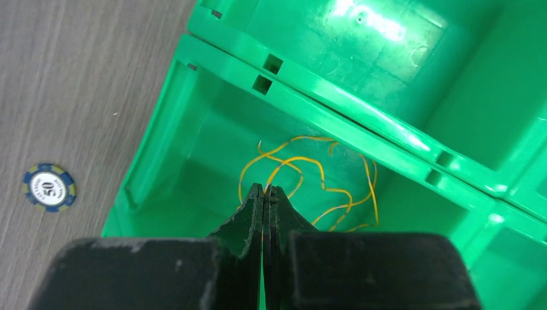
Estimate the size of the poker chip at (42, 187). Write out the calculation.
Actual size ≈ 4.1 cm
Opposite edges: (23, 187), (75, 187)
Apparent size = 75 - 23 = 52 px
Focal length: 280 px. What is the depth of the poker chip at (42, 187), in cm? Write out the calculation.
Distance = focal length × actual size / apparent size = 280 × 4.1 / 52 = 22.1 cm
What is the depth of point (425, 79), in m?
0.191
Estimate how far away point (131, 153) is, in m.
0.209
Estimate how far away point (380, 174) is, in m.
0.204
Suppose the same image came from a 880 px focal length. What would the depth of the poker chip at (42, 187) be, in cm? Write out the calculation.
Distance = focal length × actual size / apparent size = 880 × 4.1 / 52 = 69.4 cm
